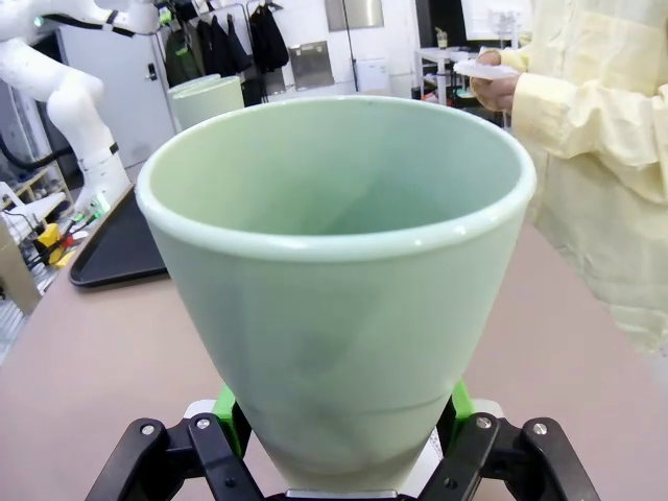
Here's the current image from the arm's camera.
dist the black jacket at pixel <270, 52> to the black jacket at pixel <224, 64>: 48.7cm
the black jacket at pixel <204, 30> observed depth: 316.5cm
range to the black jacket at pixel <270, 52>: 339.4cm
